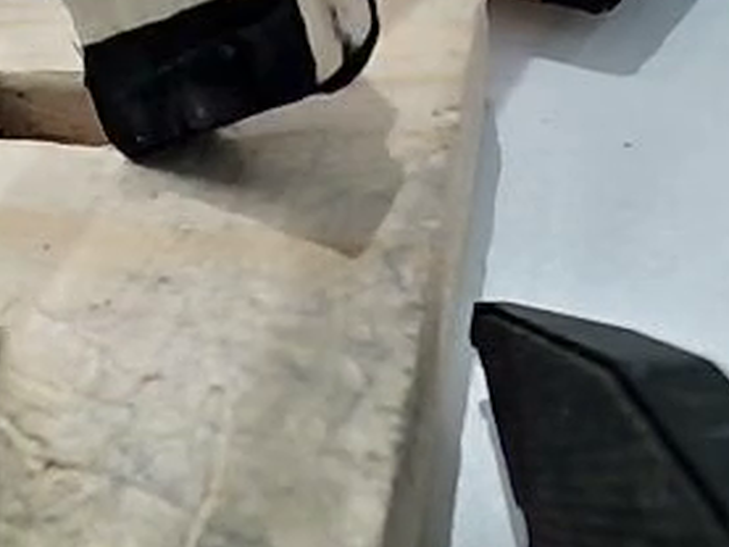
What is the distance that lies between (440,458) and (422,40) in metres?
0.055

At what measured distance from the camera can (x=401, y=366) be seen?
85 millimetres

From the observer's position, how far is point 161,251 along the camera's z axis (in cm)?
9.6

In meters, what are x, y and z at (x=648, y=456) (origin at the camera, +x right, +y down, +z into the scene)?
(0.022, 0.014, 0.068)

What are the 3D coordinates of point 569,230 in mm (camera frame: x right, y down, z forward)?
(29, -6, 124)

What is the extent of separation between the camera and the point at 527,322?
0.089 metres

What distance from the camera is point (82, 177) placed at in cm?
10.5

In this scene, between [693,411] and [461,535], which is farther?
[461,535]

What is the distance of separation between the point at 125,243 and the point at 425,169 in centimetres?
3.8

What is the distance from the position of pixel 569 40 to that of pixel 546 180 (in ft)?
0.097

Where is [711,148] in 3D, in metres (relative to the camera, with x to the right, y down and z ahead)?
(0.050, -0.018, 0.129)

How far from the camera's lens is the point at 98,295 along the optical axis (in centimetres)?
9.4

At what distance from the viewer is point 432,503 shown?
0.094 meters

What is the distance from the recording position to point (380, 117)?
104 millimetres

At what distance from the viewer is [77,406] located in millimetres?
86

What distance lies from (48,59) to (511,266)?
0.078 meters

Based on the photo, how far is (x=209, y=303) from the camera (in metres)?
0.091

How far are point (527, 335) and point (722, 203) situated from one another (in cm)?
5.2

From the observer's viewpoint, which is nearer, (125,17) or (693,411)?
(693,411)

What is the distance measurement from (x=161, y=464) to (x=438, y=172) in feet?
0.155

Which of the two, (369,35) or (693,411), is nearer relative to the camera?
(693,411)
